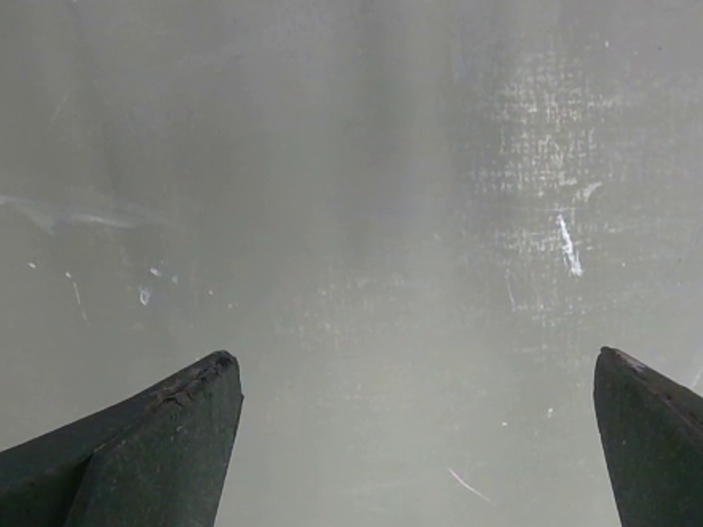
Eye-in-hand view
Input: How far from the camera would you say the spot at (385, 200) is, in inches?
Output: 9.4 inches
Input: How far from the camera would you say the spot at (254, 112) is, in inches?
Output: 8.9 inches
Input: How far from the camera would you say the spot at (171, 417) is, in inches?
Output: 4.3 inches
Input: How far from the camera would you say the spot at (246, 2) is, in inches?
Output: 8.5 inches
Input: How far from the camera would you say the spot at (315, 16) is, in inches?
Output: 8.6 inches
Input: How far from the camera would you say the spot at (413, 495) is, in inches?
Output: 10.9 inches
